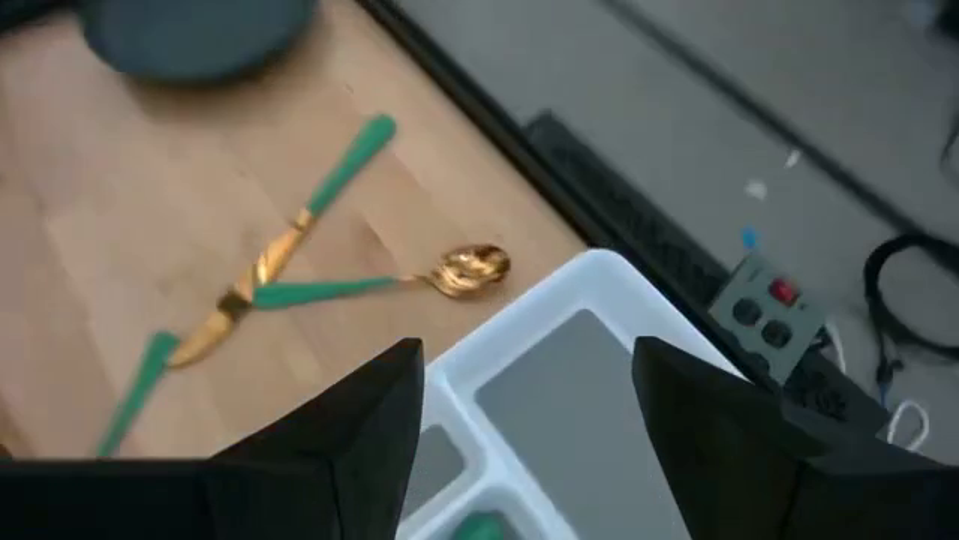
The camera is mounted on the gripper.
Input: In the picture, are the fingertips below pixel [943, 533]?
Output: No.
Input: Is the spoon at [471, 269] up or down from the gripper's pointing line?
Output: Move down.
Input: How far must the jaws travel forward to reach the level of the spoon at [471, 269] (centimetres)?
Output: Looks like 20.8 cm.
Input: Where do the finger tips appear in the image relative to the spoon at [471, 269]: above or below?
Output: The finger tips appear below the spoon at [471, 269] in the image.
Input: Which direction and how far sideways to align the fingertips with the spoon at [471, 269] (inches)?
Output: From here, 0.7 in to the left.
